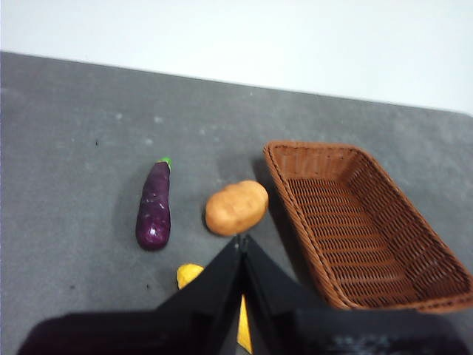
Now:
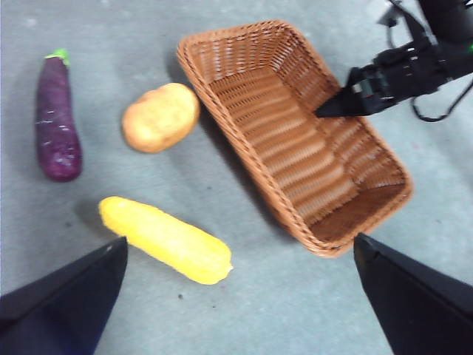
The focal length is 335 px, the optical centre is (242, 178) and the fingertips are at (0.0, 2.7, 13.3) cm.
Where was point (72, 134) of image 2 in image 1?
[167, 212]
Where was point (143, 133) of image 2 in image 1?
[220, 215]
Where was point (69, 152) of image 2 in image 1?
[162, 224]
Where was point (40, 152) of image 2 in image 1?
[139, 223]
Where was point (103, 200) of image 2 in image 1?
[181, 266]
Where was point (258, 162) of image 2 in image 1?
[314, 240]
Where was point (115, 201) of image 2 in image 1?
[190, 267]
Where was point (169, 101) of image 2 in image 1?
[245, 192]
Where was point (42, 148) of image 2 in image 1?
[142, 219]
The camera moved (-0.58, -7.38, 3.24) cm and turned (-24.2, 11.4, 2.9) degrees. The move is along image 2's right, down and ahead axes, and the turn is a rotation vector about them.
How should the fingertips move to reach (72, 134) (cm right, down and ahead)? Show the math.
In image 1: (167, 212)
Lens distortion: small
With the camera's turn undone = (167, 212) rotated by (24.2, -11.4, -2.9) degrees = (84, 70)
Disparity in y = 70 - 134 = -64 px
Pixels from centre = 70 - 178 = -108 px
Depth = (focal length * move down - pixels from centre * move ahead) / disparity = (335 * (-7.38) - (-108) * 3.24) / (-64) = (-2472.3 - (-349.92)) / (-64) = -2122.38 / (-64) = 33.2 cm
Right of the camera ~ -16.7 cm
Down from the camera ~ -4.3 cm
From the fingertips = (right, down, depth) - fingertips = (-16.7, -4.3, 33.2) - (0.0, 2.7, 13.3) = (-16.7, -7.0, 19.9) cm
Between the fingers? no
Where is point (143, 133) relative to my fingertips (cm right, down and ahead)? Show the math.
In image 1: (220, 215)
Lens distortion: small
With the camera's turn undone = (220, 215) rotated by (24.2, -11.4, -2.9) degrees = (146, 71)
Disparity in y = 71 - 133 = -62 px
Pixels from centre = 71 - 178 = -107 px
Depth = (focal length * move down - pixels from centre * move ahead) / disparity = (335 * (-7.38) - (-107) * 3.24) / (-62) = (-2472.3 - (-346.68)) / (-62) = -2125.62 / (-62) = 34.3 cm
Right of the camera = (x - centre x) * depth / focal length = (143 - 242) * 34.3 / 335 = -10.1 cm
Down from the camera = (y - centre y) * depth / focal length = (133 - 178) * 34.3 / 335 = -4.6 cm
From the fingertips = (right, down, depth) - fingertips = (-10.1, -4.6, 34.3) - (0.0, 2.7, 13.3) = (-10.1, -7.3, 21.0) cm
Between the fingers? no
